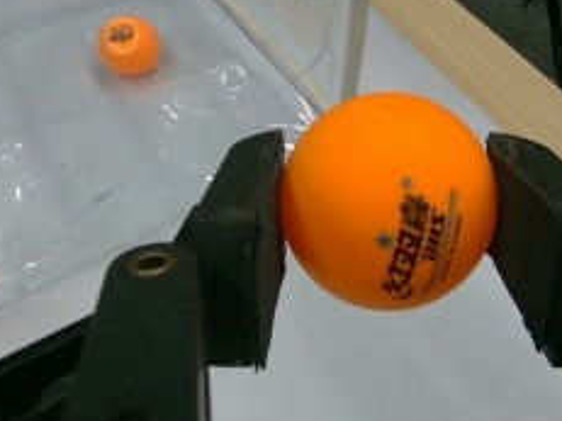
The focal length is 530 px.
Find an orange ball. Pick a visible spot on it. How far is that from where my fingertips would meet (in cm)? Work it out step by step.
Where the fingertips would meet: pixel (384, 173), depth ≈ 11.2 cm
Orange ball: pixel (130, 40), depth ≈ 35.1 cm
Ahead = object depth - fingertip depth = 35.1 - 11.2 = 23.9 cm
Right of the fingertips ≈ -15.0 cm
Down from the fingertips ≈ -7.5 cm
Distance = √(ahead² + right² + down²) = √(23.9² + (-15.0)² + (-7.5)²) = 29.2 cm
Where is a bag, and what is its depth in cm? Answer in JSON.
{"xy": [23, 161], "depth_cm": 32.1}
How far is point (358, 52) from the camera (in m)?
0.309
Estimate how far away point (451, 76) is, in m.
0.442
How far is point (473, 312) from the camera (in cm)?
29.8
